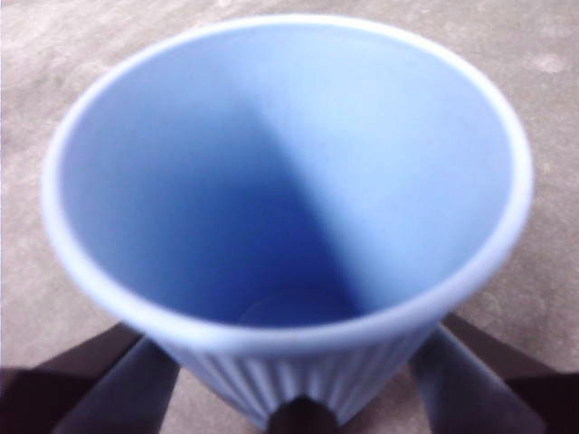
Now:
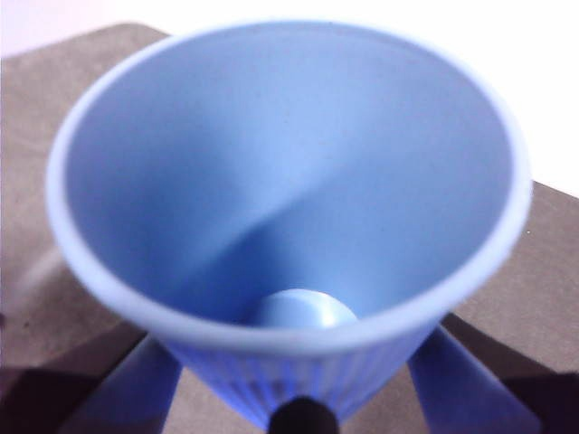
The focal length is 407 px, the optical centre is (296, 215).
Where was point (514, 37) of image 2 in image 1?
out of view
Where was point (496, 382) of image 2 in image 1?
on the gripper
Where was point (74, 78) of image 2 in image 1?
out of view
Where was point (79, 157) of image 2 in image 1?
moved
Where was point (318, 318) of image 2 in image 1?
moved
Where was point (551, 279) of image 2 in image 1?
out of view
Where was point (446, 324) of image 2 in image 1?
on the gripper
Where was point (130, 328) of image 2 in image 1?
on the gripper
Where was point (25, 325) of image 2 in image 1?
out of view
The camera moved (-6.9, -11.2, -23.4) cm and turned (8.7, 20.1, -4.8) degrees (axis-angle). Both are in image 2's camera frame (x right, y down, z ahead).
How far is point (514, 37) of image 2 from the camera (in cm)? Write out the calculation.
Same point in image 1: out of view, so can't triangulate
Depth ≈ 60.0 cm
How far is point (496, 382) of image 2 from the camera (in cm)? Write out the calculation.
Same point in image 1: it moves with the camera, so can't triangulate
Depth ≈ 5.8 cm
